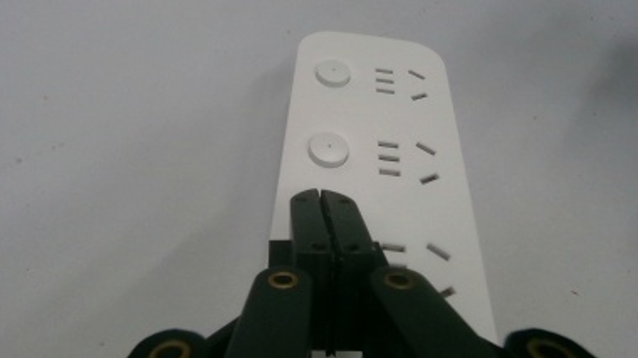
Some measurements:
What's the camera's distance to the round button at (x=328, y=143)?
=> About 5.1in.
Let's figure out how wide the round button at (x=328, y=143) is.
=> Around 0.5in across.
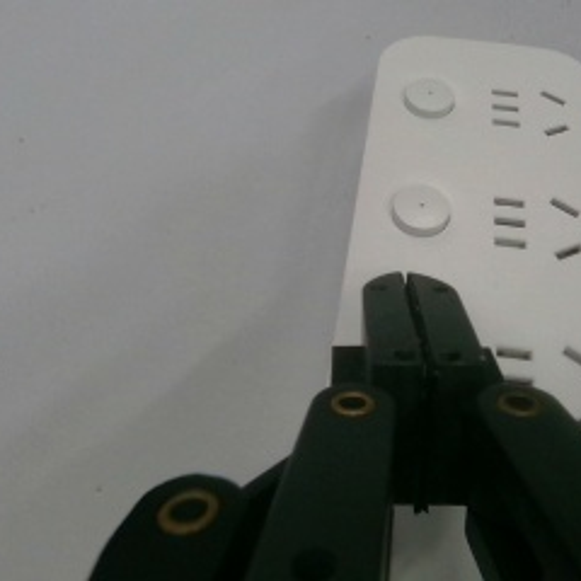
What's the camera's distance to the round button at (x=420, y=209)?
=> About 5.0in.
